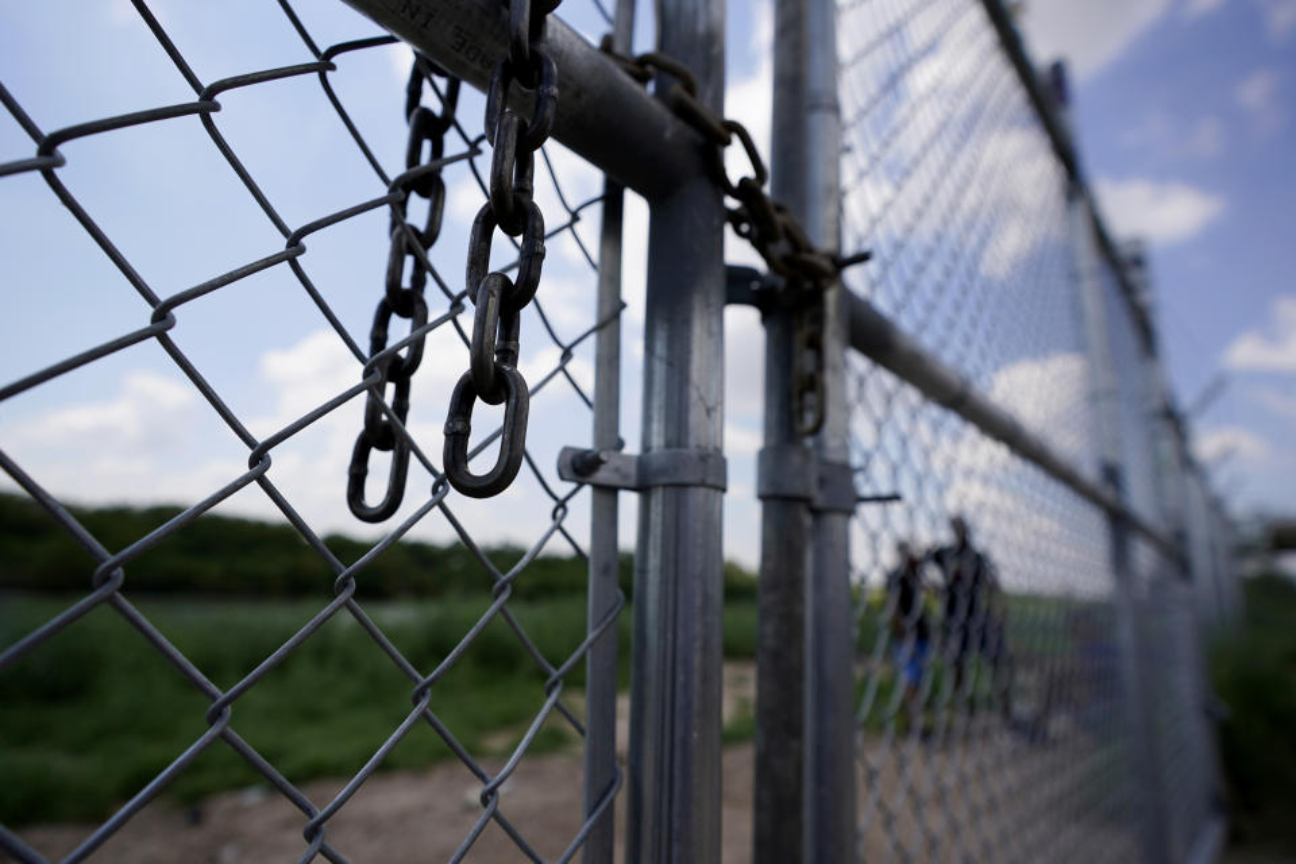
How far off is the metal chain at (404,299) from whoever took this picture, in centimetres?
43

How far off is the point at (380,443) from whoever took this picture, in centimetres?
43

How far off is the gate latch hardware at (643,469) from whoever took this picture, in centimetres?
49

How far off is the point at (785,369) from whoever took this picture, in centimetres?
58

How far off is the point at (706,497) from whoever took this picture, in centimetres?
48

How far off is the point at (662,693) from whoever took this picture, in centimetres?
47

